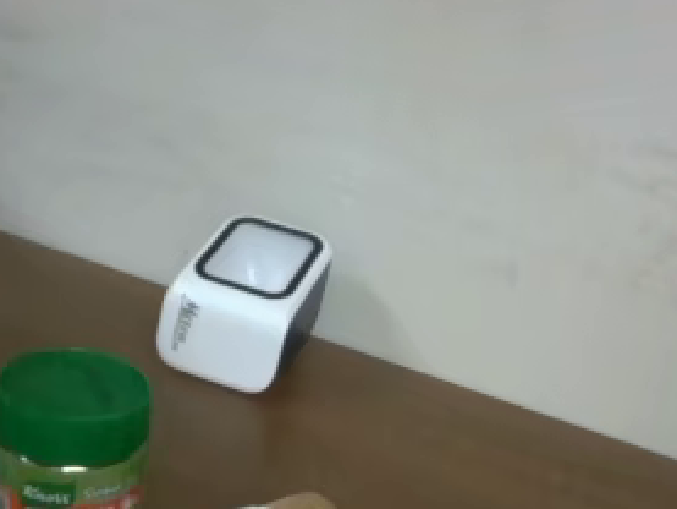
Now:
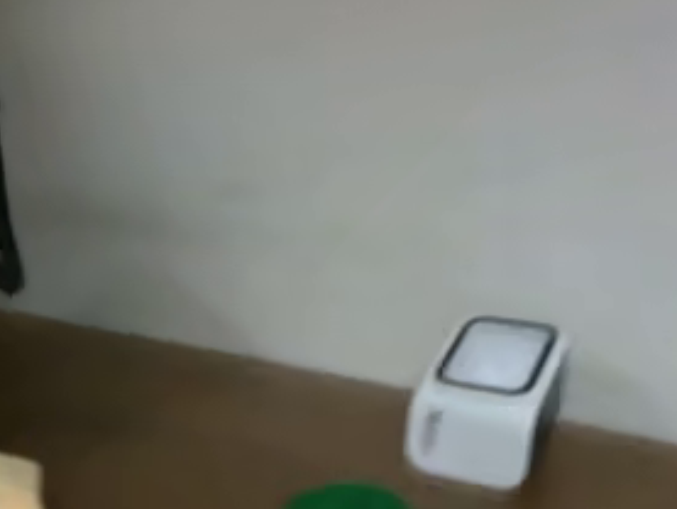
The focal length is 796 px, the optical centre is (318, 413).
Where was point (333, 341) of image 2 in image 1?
[92, 223]
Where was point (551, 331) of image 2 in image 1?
[315, 242]
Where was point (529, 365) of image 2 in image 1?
[290, 272]
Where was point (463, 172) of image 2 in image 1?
[250, 63]
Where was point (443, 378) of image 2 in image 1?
[202, 272]
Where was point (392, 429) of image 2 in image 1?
[143, 320]
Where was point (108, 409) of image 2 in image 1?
out of view
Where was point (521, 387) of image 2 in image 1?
[280, 292]
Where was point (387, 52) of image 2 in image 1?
out of view
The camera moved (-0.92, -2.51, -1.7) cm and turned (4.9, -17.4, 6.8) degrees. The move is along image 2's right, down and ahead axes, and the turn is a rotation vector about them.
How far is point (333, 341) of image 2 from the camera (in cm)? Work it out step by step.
Same point in image 1: (92, 223)
Lens distortion: small
Without the rotation = (92, 223) rotated by (-4.9, 17.4, -6.8) degrees = (325, 313)
Parallax in y = 313 - 341 = -28 px
Pixels from centre = 313 - 413 = -100 px
Depth = (focal length * move down - pixels from centre * move ahead) / parallax = (796 * (-2.51) - (-100) * (-1.7)) / (-28) = (-1997.96 - 170) / (-28) = -2167.96 / (-28) = 77.4 cm
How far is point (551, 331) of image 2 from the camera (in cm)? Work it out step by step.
Same point in image 1: (315, 242)
Lens distortion: small
Without the rotation = (315, 242) rotated by (-4.9, 17.4, -6.8) degrees = (545, 294)
Parallax in y = 294 - 331 = -37 px
Pixels from centre = 294 - 413 = -119 px
Depth = (focal length * move down - pixels from centre * move ahead) / parallax = (796 * (-2.51) - (-119) * (-1.7)) / (-37) = (-1997.96 - 202.3) / (-37) = -2200.26 / (-37) = 59.5 cm
